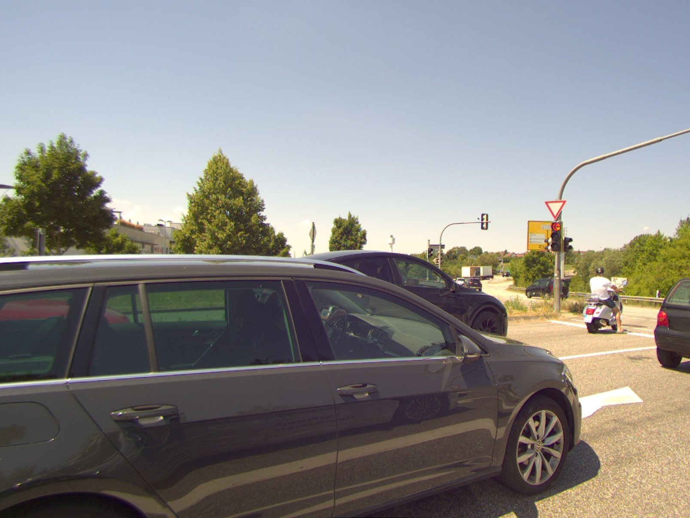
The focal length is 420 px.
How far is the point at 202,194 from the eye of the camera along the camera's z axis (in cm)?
2717

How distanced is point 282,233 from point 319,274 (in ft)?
149

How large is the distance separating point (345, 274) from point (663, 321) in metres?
6.26

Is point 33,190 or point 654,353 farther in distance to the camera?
point 33,190

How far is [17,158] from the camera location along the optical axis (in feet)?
77.5

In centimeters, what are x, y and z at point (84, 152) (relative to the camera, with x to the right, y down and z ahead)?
(-1482, -584, 2540)

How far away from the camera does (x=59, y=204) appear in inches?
946

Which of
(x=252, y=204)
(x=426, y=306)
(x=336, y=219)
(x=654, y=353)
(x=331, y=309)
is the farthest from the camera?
(x=336, y=219)

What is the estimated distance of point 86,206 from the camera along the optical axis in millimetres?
24310

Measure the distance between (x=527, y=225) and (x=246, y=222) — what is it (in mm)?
37068

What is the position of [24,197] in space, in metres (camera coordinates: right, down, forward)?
(-16.64, -3.04, 23.42)

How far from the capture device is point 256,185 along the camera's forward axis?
28.0 meters

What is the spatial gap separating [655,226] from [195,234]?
68746 mm

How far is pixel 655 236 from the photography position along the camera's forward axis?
63505mm

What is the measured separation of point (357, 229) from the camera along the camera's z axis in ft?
160

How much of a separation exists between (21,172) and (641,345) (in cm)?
2741

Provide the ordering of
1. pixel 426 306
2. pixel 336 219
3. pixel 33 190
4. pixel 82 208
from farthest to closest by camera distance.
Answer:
pixel 336 219 > pixel 82 208 > pixel 33 190 > pixel 426 306

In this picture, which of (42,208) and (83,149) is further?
(83,149)

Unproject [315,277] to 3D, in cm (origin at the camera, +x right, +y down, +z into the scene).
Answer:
(-15, 10, 226)

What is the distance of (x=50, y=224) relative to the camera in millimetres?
24252

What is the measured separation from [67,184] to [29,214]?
7.68ft

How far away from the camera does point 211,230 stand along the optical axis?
25963 millimetres
